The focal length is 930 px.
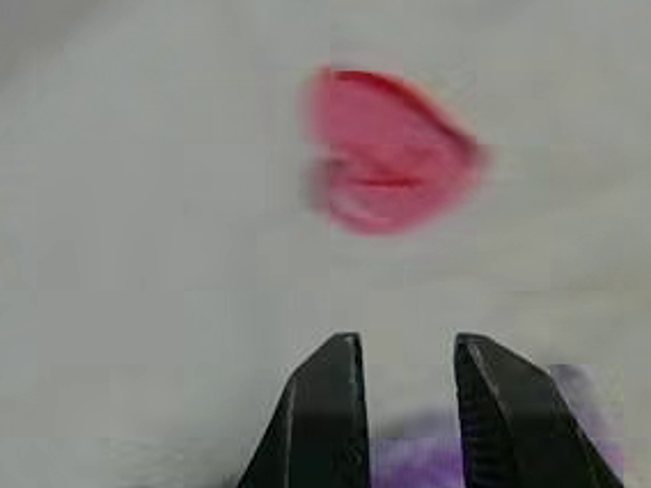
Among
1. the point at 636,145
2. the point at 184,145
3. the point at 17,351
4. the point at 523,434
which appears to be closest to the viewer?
the point at 523,434

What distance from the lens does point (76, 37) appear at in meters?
0.334

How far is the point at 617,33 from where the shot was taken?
0.405 m

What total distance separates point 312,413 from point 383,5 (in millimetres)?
313

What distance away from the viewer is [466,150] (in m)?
0.356

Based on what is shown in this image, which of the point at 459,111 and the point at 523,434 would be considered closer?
the point at 523,434

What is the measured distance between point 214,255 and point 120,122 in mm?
58

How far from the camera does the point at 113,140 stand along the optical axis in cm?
32.0

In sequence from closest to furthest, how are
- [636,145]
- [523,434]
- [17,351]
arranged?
[523,434], [17,351], [636,145]

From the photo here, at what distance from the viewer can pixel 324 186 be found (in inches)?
13.18

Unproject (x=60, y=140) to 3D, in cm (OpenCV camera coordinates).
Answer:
(-8.9, -3.4, 31.5)

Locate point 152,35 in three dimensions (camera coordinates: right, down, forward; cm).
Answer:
(-6.4, -7.6, 34.4)

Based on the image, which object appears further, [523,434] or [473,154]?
[473,154]

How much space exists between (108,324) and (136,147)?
0.213ft

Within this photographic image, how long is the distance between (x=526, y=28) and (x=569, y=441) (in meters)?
0.333

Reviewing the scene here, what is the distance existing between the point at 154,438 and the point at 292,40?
162 mm

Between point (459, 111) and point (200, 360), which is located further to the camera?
point (459, 111)

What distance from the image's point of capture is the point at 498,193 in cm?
35.0

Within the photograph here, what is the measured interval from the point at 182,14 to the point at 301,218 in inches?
3.65

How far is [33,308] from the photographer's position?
0.289 metres

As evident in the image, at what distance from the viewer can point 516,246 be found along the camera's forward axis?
340mm

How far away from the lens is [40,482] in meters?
0.269

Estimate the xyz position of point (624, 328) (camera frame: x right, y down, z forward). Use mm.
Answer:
(107, 31, 334)
